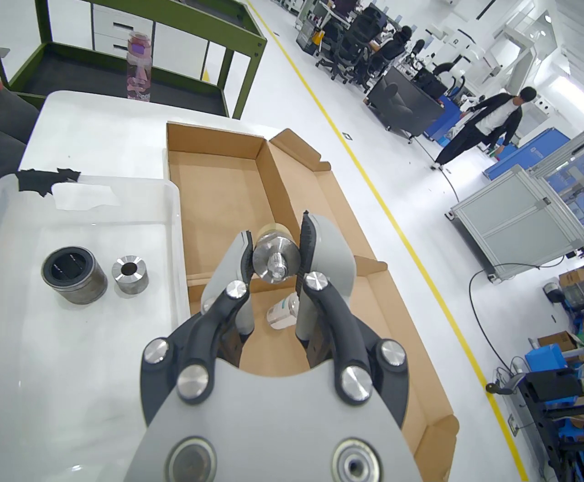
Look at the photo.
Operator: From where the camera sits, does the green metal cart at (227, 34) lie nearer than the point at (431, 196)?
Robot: Yep
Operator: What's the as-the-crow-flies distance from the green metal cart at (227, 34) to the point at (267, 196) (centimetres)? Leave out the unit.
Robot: 44.8
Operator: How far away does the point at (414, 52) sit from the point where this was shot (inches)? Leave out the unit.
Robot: 115.4
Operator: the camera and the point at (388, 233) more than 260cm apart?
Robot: Nope
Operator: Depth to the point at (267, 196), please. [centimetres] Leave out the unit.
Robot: 50.8
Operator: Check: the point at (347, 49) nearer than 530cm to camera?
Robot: Yep
